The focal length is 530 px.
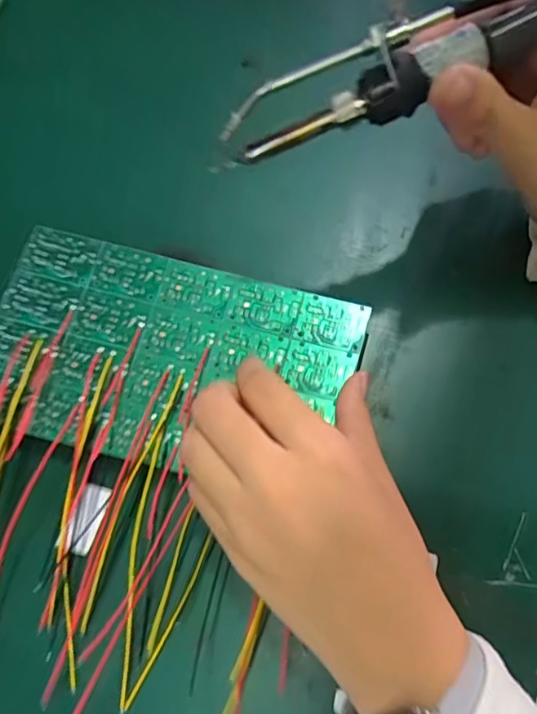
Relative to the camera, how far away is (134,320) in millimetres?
288

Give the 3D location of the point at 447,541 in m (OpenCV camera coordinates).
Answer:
(0.087, 0.090, 0.235)

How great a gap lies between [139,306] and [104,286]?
0.021 meters

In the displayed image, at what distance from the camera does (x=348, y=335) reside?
10.49 inches

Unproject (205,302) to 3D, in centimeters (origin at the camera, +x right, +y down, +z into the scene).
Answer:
(-2.7, -2.3, 28.6)

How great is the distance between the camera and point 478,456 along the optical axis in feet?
0.816

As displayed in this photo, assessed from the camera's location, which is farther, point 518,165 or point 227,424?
point 518,165

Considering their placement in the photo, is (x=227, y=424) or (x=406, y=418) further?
(x=406, y=418)

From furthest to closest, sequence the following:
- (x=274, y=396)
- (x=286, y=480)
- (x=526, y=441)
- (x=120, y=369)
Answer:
(x=120, y=369) → (x=526, y=441) → (x=274, y=396) → (x=286, y=480)

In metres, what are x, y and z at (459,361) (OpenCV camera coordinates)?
(0.101, 0.004, 0.270)

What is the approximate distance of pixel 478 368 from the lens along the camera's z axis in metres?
0.266

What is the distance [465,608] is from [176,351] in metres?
0.186

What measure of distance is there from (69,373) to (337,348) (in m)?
0.128

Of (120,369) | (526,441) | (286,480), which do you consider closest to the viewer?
(286,480)

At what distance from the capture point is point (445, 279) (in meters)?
0.289

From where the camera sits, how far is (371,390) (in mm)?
270

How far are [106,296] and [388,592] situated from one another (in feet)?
0.657

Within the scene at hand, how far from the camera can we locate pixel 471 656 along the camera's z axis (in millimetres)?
174

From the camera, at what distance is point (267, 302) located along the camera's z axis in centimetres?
28.0

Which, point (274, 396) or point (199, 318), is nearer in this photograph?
point (274, 396)

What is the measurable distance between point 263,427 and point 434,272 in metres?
0.146

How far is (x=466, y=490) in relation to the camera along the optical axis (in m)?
0.244

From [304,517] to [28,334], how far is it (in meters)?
0.177
